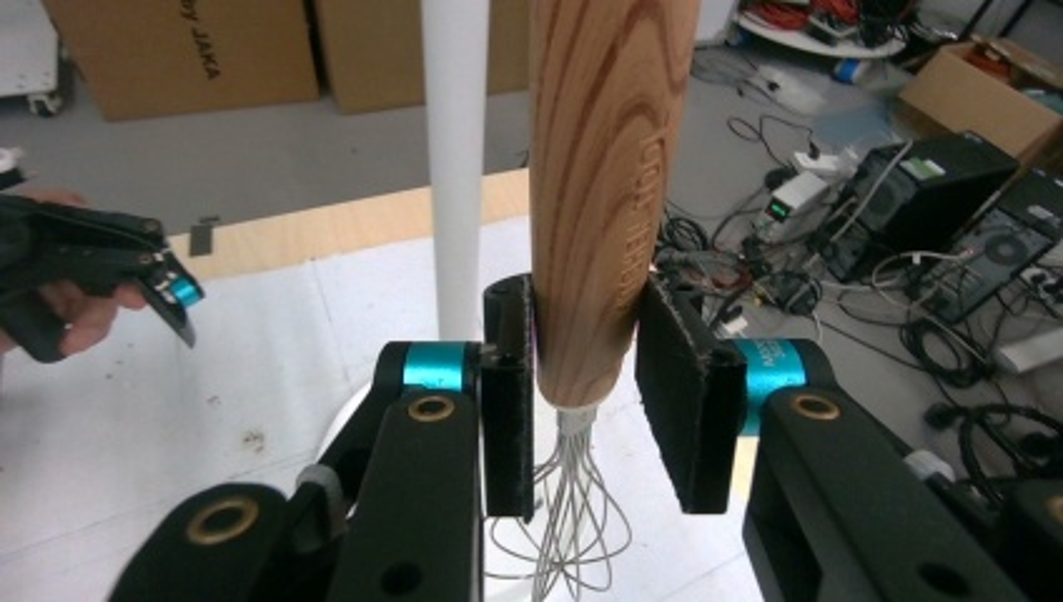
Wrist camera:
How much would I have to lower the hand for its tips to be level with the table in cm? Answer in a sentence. The tips are 31.9 cm up.
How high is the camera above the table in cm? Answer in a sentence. It's 40.7 cm up.
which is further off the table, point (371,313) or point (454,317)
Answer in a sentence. Point (454,317) is higher.
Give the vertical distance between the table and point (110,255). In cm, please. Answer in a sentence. Its height is 18.8 cm.
